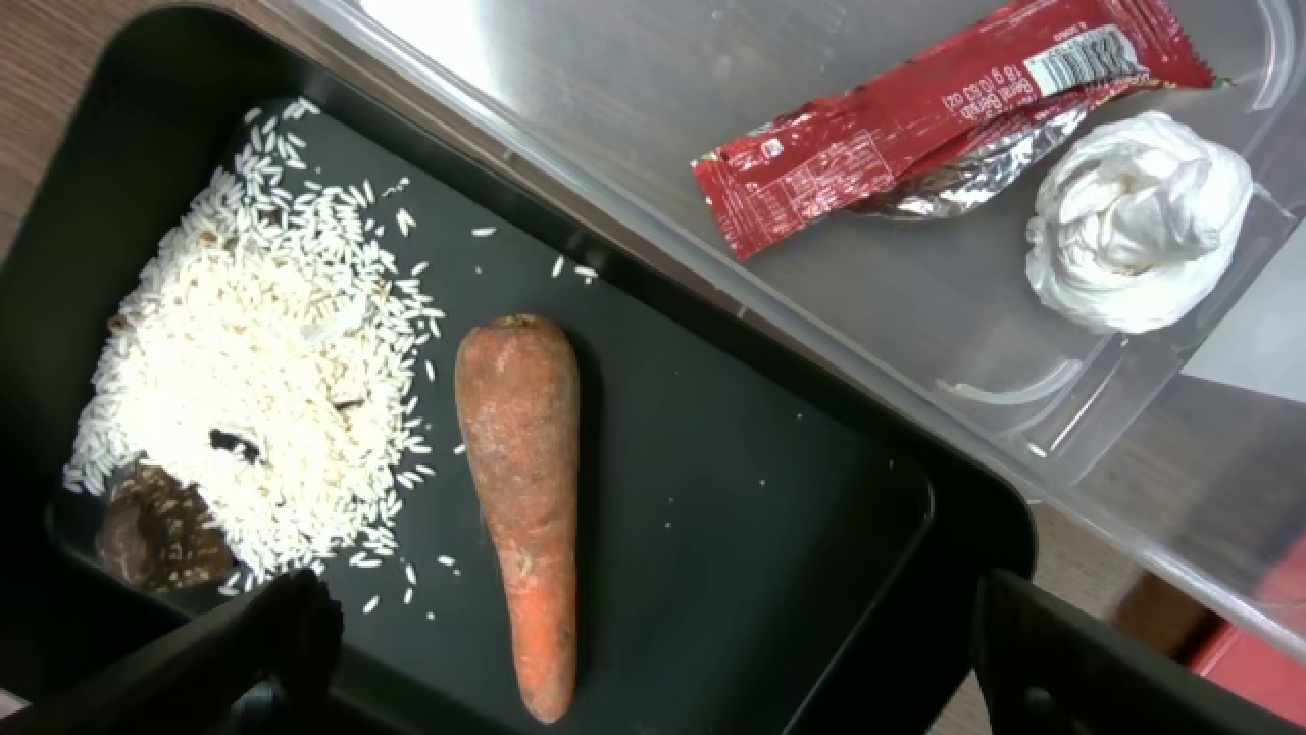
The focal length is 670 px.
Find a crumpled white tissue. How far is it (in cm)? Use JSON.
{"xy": [1137, 194], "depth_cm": 16.0}
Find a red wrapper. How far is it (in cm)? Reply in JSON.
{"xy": [919, 121], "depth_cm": 17.5}
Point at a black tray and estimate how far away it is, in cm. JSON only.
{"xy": [817, 529], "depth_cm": 21.5}
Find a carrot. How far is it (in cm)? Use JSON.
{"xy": [519, 511], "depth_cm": 18.4}
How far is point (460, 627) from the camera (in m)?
0.218
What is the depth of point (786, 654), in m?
0.221
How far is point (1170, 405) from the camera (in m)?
0.212
